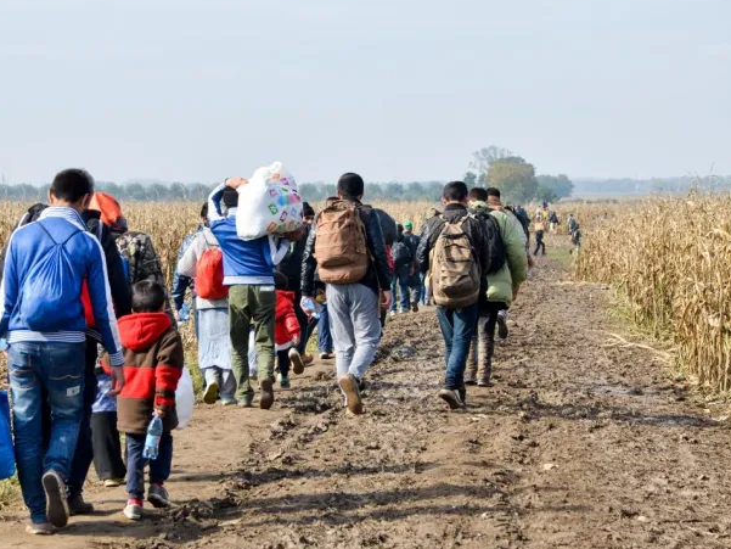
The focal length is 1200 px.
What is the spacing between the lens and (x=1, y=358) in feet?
46.0

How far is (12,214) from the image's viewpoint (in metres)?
22.7

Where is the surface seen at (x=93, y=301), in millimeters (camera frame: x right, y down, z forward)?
(-1464, 144, 6397)

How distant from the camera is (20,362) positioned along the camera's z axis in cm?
628

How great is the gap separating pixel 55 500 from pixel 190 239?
4.81m

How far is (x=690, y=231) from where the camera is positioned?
14135 millimetres

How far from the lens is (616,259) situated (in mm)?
24227

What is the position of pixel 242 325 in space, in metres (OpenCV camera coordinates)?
(-1.06, 0.44, 10.35)

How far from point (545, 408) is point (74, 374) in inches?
223

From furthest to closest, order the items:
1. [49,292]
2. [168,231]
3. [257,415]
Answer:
1. [168,231]
2. [257,415]
3. [49,292]

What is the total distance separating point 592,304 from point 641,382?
34.0 feet

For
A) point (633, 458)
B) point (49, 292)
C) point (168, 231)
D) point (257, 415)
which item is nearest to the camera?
point (49, 292)

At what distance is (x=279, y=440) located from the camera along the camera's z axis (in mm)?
9346

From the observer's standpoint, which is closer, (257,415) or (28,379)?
(28,379)

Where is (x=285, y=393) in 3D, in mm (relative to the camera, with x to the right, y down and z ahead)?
(-785, 1165, 11696)

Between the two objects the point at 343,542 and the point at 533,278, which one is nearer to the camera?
the point at 343,542

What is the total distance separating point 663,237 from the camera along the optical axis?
1667cm

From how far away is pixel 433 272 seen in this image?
10570 mm

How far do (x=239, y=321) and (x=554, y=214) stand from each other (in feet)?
181

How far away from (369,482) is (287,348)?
4.09 m

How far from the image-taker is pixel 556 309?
22.1m

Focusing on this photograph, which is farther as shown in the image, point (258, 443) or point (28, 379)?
point (258, 443)

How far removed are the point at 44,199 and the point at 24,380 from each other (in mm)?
24284
